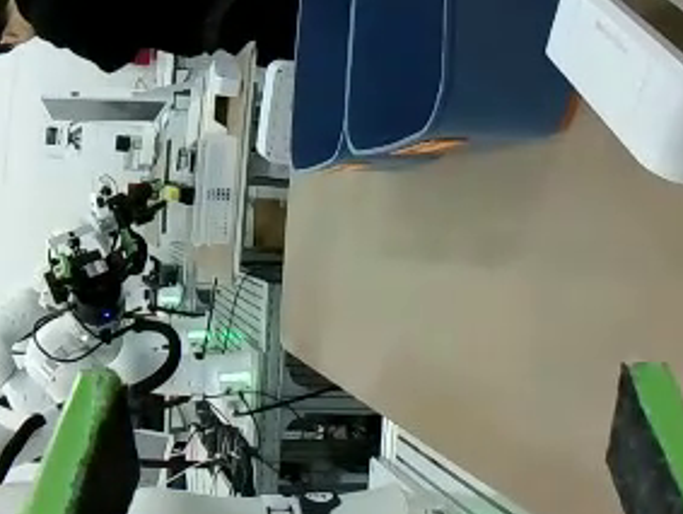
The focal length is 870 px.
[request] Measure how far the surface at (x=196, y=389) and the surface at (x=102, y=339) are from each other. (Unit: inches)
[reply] 42.4
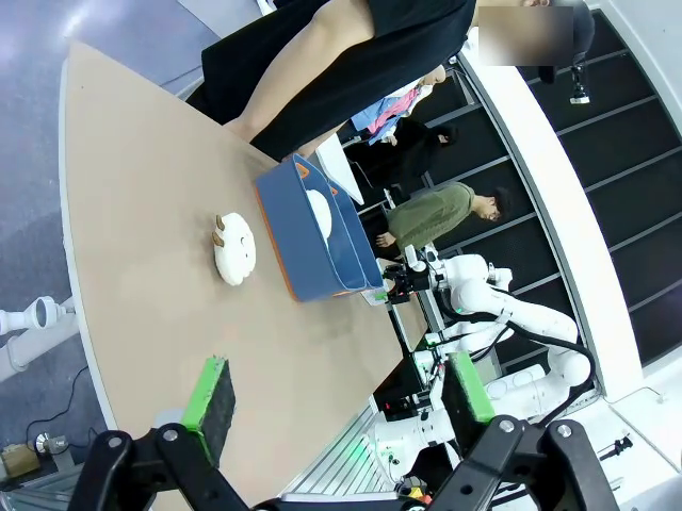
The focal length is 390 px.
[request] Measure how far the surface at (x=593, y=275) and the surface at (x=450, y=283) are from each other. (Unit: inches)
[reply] 160.0
